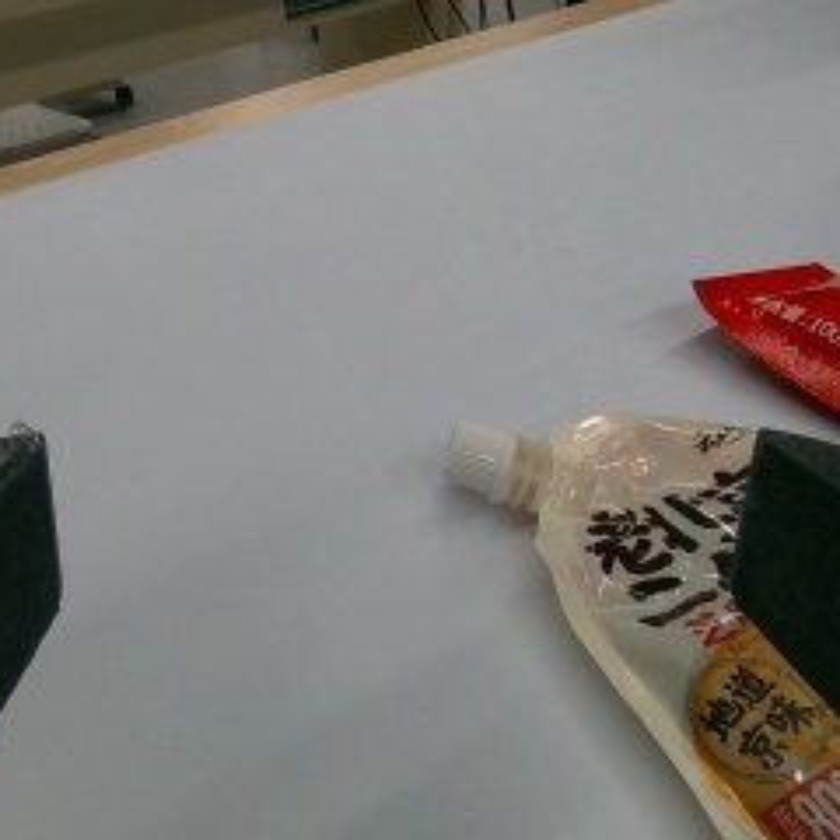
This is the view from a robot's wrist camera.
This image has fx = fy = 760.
A pointer held at the packet near x=628, y=481 should indicate the white cap near x=484, y=446. Which way in the image does it aim horizontally, right or left?
[A] right
[B] left
Answer: [B]
From the camera's view, which side of the packet near x=628, y=481 should I push, right or left, to slide it toward the white cap near x=484, y=446?
[A] left
[B] right
Answer: [B]
